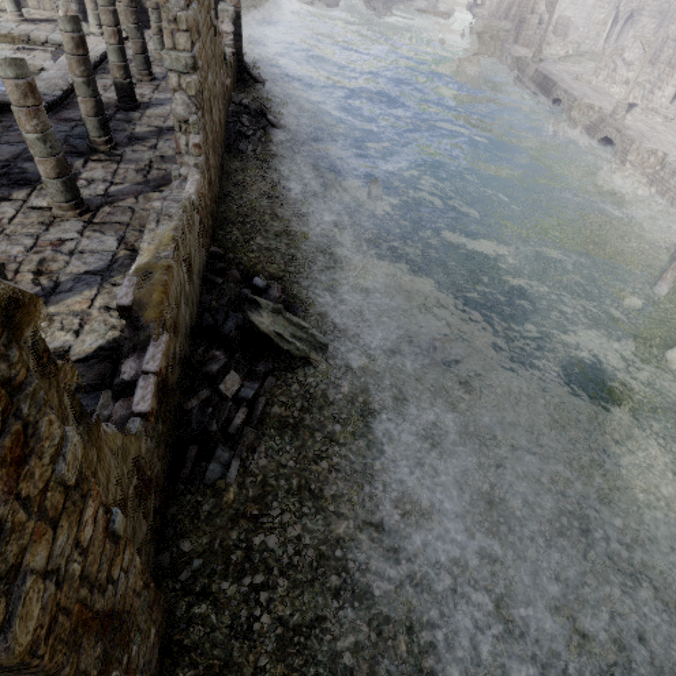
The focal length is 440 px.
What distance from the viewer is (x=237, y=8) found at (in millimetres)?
23834

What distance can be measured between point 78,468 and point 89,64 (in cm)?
1257

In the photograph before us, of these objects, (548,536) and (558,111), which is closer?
(548,536)

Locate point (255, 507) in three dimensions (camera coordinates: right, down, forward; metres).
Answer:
(-1.51, 3.17, 8.53)

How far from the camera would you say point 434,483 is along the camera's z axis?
9961 mm

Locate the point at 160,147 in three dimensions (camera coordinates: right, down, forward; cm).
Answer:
(-546, -594, 1376)

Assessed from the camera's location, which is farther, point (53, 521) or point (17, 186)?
point (17, 186)

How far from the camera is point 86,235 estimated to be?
410 inches

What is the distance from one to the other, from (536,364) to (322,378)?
6.98 m

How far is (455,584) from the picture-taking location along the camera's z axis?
846 cm

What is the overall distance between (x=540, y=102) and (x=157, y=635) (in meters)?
41.1

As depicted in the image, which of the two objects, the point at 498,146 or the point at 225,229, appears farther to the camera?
the point at 498,146

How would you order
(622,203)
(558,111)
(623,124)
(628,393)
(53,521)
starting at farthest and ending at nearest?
1. (558,111)
2. (623,124)
3. (622,203)
4. (628,393)
5. (53,521)

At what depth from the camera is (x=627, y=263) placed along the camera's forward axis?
18038mm

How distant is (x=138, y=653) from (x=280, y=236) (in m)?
12.7

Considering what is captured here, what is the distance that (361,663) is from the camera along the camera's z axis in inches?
284

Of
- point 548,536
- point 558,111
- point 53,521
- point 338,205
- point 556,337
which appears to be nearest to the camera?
point 53,521

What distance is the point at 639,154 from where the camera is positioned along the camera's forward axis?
24.6 meters

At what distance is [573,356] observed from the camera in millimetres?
13846

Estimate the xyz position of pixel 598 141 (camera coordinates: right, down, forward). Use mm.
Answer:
(17804, -13425, 27720)

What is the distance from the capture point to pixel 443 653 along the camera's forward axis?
24.9 feet

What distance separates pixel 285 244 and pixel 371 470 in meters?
8.84

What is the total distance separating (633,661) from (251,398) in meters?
8.88
